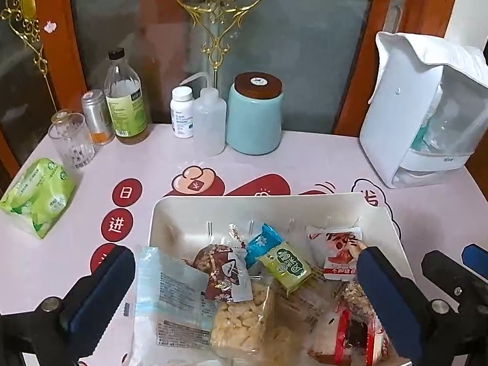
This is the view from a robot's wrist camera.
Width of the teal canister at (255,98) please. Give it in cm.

9.8 cm

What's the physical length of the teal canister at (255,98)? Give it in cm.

15.6 cm

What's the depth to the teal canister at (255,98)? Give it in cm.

43.6 cm

